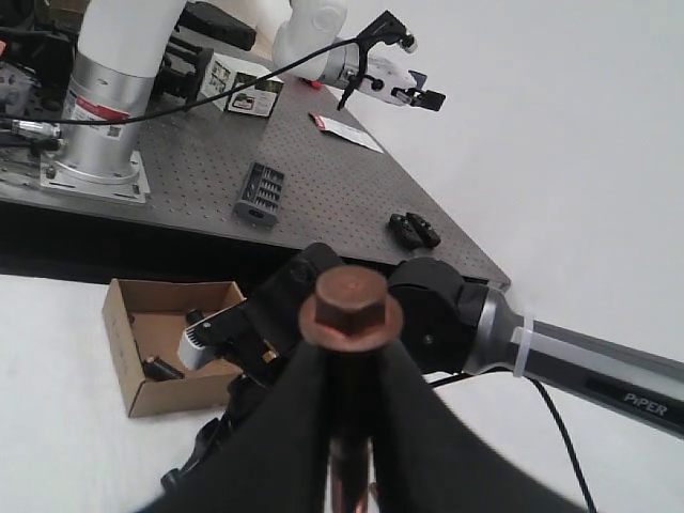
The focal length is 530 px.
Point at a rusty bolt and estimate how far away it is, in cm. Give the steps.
Location: (350, 315)
Opposite edges: (302, 308), (400, 308)
Apparent size = 400 − 302 = 98 px
True size ≈ 1.8 cm
Depth = focal length × true size / apparent size = 530 × 1.8 / 98 = 9.7 cm
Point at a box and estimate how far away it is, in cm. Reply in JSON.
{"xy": [143, 312], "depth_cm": 61.6}
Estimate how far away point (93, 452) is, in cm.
45.4
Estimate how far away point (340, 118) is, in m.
1.56
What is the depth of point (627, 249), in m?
0.89
